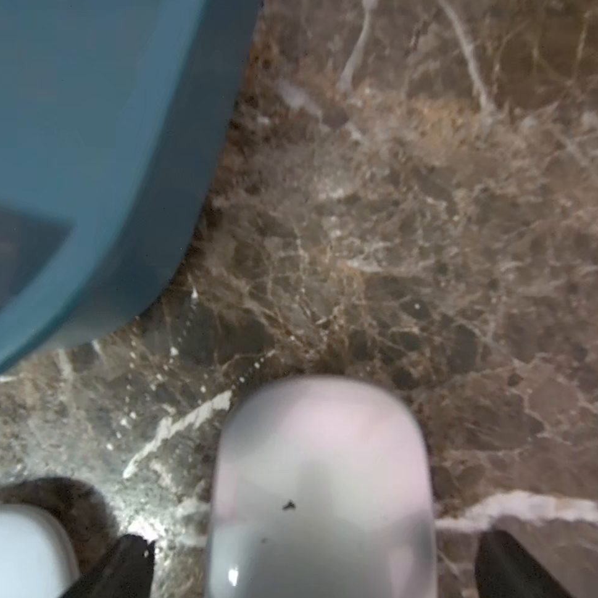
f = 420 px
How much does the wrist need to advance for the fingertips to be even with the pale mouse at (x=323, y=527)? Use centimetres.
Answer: 0.5
